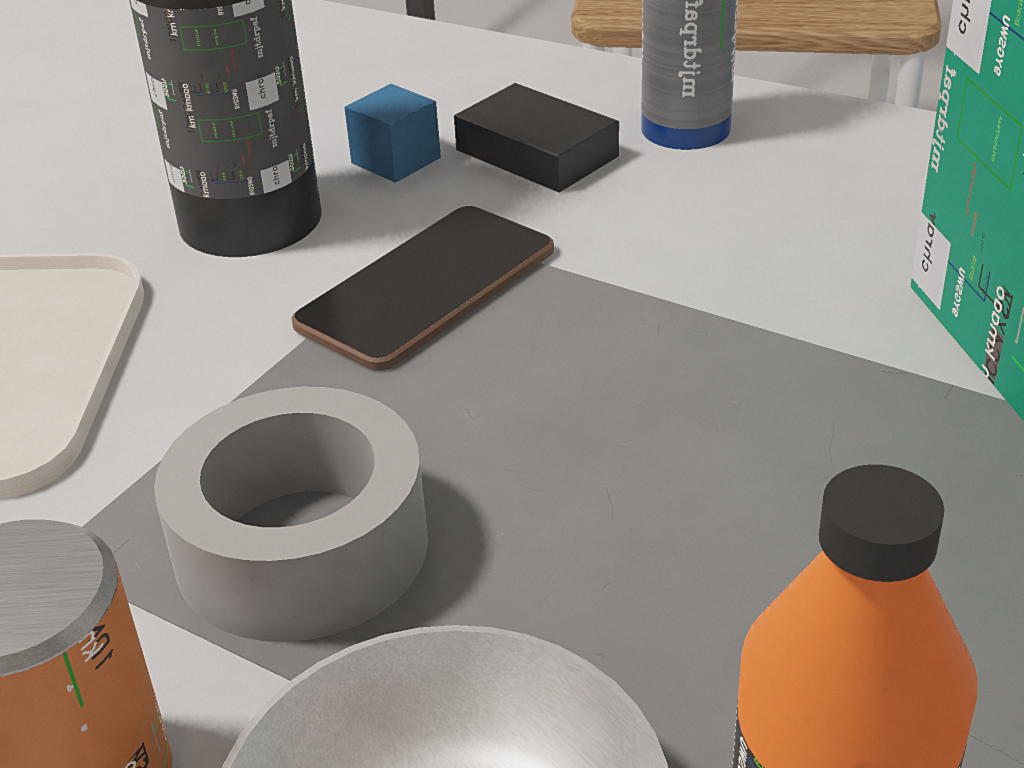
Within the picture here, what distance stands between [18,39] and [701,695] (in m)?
0.813

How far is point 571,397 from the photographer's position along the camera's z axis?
0.737 metres

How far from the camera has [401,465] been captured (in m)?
0.627

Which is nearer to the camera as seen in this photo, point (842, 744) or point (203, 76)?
point (842, 744)

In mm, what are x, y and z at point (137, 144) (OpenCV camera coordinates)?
(-253, -162, 977)

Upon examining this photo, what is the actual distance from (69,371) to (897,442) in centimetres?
42.9

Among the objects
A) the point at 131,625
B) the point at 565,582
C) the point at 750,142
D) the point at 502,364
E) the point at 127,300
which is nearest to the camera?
the point at 131,625

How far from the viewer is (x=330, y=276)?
2.749ft

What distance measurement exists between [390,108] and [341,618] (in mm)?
406

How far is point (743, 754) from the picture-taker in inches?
16.36

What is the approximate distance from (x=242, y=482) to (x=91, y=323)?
7.57 inches

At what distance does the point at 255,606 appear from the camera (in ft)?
1.973

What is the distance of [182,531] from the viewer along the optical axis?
600 millimetres

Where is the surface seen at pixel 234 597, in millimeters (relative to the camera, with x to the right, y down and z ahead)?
(-115, 89, 601)

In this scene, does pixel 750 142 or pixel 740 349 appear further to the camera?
pixel 750 142

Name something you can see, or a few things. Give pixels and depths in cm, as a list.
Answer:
- box (537, 136): 90.6 cm
- bottle (860, 642): 37.3 cm

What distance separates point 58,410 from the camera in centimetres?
74.4

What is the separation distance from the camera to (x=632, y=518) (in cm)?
66.4
